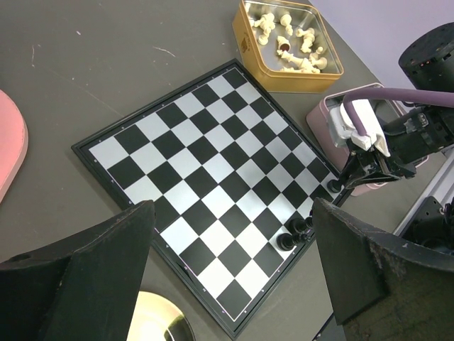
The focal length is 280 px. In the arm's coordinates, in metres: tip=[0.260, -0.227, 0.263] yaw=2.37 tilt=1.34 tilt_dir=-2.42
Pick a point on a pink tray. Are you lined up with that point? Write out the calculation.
Pink tray: at (13, 128)
Going straight down, the gripper lands at: (175, 262)
Error right in the picture ≈ -0.210 m
Error up in the picture ≈ 0.140 m
Picture right, in the arm's axes = (cos(yaw), sin(yaw)) = (cos(2.37), sin(2.37)) = (-0.717, 0.697)
Picture up, in the arm's axes = (-sin(yaw), cos(yaw)) = (-0.697, -0.717)
Move = error right × picture right + error up × picture up = -0.210 × (-0.717, 0.697) + 0.140 × (-0.697, -0.717) = (0.053, -0.247) m
Goal = tip + move = (0.260, -0.227) + (0.053, -0.247) = (0.313, -0.474) m
Length of the move = √(0.053² + (-0.247)²) = 0.253 m
Lined up (within 0.02 m)? 0.253 ≥ 0.02, so no
